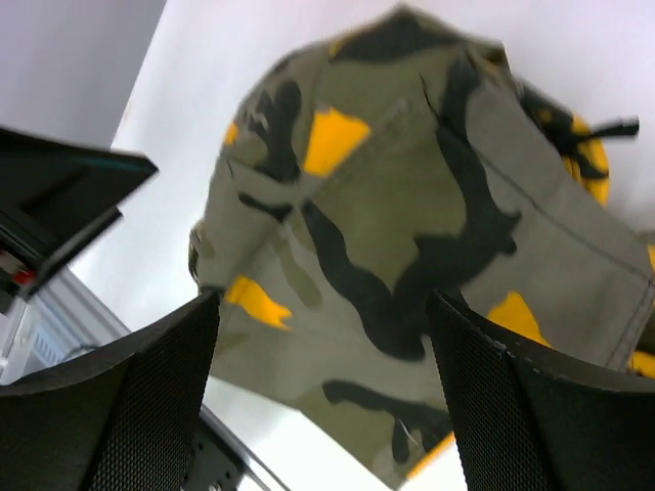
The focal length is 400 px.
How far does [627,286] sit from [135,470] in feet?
0.74

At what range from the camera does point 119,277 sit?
0.47 metres

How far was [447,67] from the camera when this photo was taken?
0.16 metres

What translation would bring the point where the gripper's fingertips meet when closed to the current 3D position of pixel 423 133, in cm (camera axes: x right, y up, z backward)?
(4.3, 6.9, -2.1)

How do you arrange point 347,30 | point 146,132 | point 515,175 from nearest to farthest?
point 515,175, point 347,30, point 146,132

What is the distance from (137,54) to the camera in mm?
486

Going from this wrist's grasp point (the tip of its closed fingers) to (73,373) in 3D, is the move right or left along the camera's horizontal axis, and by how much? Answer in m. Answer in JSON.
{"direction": "left", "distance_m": 0.048}

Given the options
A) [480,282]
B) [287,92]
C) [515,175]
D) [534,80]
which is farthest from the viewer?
[534,80]

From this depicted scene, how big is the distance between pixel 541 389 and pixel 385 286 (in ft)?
0.47

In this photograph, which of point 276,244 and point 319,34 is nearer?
point 276,244

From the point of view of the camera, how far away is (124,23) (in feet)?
1.55

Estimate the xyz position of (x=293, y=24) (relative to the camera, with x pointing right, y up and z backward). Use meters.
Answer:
(-0.030, 0.209, -0.373)

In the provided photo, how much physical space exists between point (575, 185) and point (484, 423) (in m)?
0.15

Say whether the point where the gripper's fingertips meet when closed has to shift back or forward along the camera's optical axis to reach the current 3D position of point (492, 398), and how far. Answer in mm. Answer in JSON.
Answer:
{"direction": "back", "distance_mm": 57}

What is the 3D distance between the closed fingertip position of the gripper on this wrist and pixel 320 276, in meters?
0.08

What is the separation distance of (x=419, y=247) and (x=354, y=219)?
0.04 metres

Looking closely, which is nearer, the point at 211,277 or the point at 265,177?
the point at 265,177

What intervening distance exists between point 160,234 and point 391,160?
0.33 meters

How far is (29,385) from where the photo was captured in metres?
0.07

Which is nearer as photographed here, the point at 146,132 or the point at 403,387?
the point at 403,387

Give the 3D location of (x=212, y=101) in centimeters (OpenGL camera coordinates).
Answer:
(-11.7, 15.0, -41.3)

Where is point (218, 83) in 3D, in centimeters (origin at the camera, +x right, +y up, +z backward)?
(-11.0, 16.8, -41.0)

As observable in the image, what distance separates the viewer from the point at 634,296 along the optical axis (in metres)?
0.20

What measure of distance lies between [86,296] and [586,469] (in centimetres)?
54.9

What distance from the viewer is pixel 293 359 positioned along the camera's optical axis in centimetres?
30.7

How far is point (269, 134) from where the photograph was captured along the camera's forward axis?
0.822ft

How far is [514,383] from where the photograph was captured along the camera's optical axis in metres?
0.08
